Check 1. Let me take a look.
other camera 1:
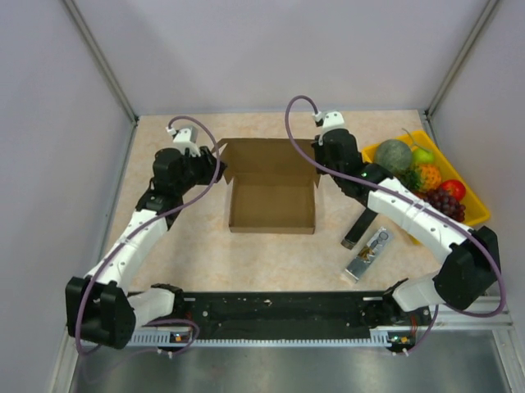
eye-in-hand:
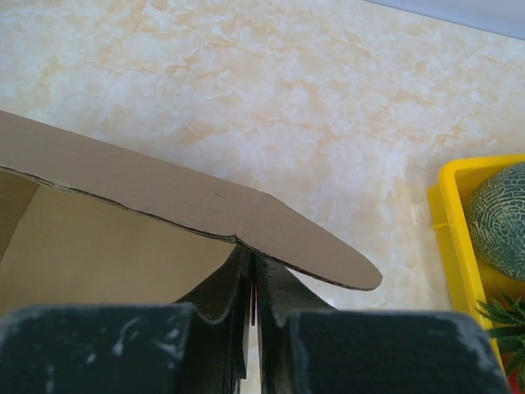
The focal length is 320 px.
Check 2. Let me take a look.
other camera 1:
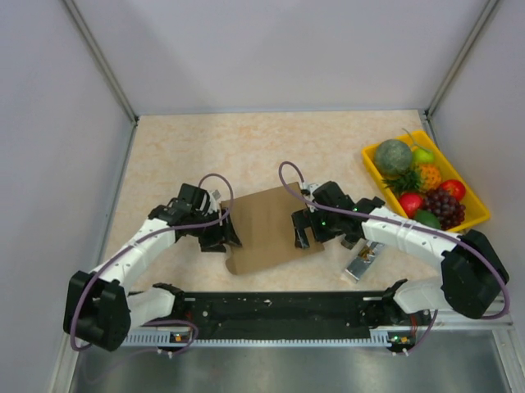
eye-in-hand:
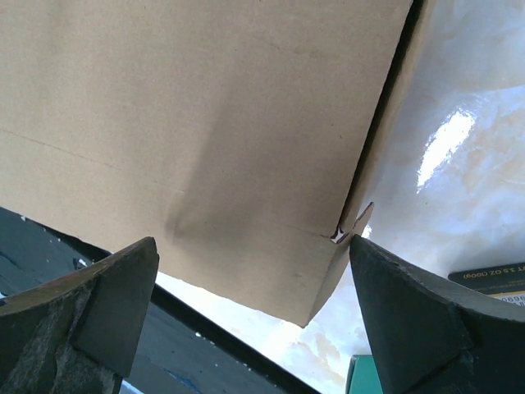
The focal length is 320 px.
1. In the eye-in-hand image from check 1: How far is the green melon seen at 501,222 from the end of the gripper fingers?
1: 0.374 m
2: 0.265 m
2: 0.265 m
